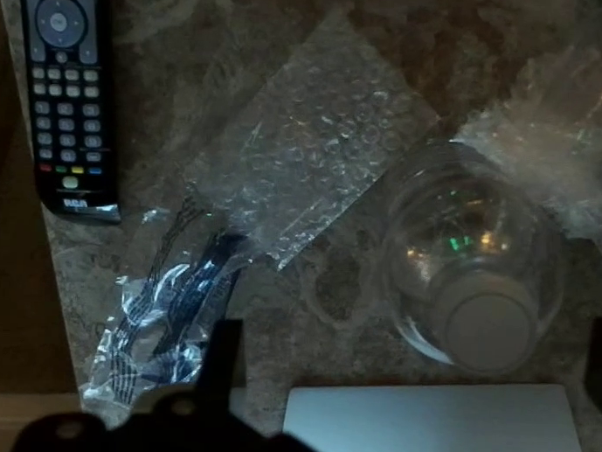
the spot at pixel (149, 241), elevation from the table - 2.3 centimetres
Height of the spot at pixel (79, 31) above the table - 2.9 centimetres
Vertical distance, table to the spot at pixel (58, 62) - 2.9 centimetres
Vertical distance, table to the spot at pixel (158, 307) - 4.0 centimetres
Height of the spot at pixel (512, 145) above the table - 6.0 centimetres
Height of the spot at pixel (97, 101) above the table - 2.6 centimetres
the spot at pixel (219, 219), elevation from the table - 1.8 centimetres
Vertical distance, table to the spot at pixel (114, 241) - 0.0 centimetres
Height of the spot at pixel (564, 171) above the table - 6.9 centimetres
